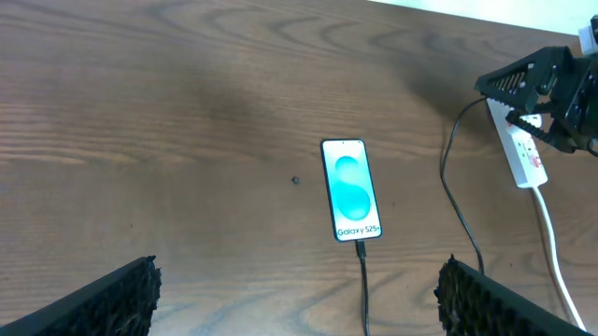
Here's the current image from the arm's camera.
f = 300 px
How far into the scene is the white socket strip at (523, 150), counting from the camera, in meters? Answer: It's 0.578m away.
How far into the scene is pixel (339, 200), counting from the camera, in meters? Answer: It's 0.461m away.
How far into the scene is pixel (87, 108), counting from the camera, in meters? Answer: It's 0.406m away.
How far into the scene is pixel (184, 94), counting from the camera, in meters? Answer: It's 0.451m away.
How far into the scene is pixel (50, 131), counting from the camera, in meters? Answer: It's 0.384m away.
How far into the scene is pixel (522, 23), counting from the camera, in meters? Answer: It's 0.755m away.
